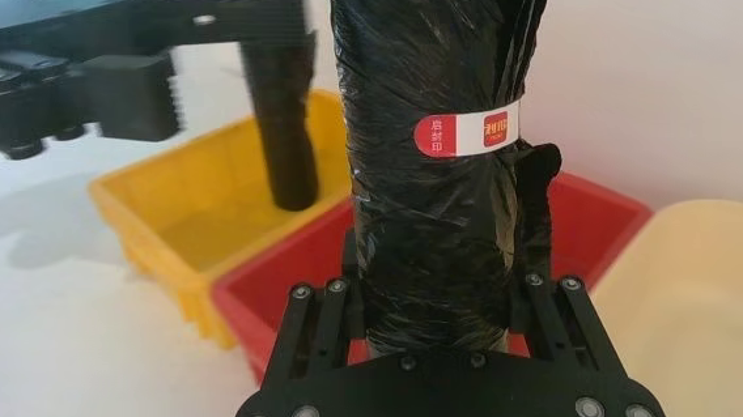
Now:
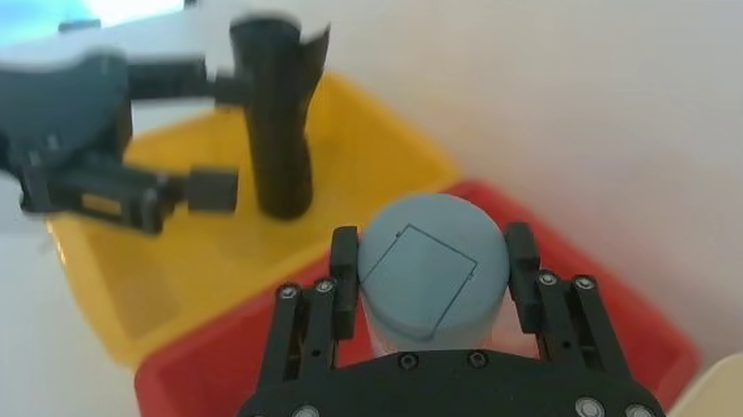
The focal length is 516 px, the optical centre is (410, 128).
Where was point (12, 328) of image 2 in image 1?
[120, 344]
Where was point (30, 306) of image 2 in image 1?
[131, 327]
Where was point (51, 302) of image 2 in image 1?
[148, 321]
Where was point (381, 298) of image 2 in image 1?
moved
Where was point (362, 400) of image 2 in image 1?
on the gripper
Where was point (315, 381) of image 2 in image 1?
on the gripper
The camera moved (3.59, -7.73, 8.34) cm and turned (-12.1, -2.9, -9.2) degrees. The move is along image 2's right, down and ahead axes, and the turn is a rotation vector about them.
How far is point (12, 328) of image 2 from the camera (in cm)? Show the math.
Match in image 1: (120, 344)
Lens distortion: small
Without the rotation = (120, 344) rotated by (12.1, 2.9, 9.2) degrees = (148, 179)
Disparity in y = 179 - 328 = -149 px
Pixels from centre = 179 - 128 = 51 px
Depth = (focal length · move down - pixels from centre · move ahead) / disparity = (516 · (-7.73) - 51 · 8.34) / (-149) = (-3988.68 - 425.34) / (-149) = -4414.02 / (-149) = 29.6 cm
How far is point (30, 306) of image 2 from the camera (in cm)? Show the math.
Match in image 1: (131, 327)
Lens distortion: small
Without the rotation = (131, 327) rotated by (12.1, 2.9, 9.2) degrees = (158, 166)
Disparity in y = 166 - 306 = -140 px
Pixels from centre = 166 - 128 = 38 px
Depth = (focal length · move down - pixels from centre · move ahead) / disparity = (516 · (-7.73) - 38 · 8.34) / (-140) = (-3988.68 - 316.92) / (-140) = -4305.6 / (-140) = 30.8 cm
